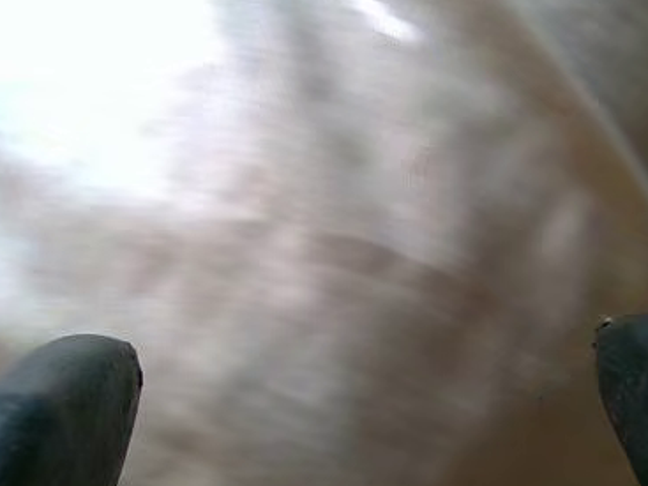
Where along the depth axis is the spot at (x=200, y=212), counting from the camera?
0.136 m
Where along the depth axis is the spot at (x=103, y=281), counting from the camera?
0.138 m
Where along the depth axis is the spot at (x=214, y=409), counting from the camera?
0.133 m
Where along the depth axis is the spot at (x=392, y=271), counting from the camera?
0.134 m
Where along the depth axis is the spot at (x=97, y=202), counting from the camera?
0.139 m
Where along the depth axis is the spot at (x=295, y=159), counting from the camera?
0.137 m
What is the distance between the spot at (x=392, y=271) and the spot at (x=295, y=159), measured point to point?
0.028 m
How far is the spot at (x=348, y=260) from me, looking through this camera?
0.134 m
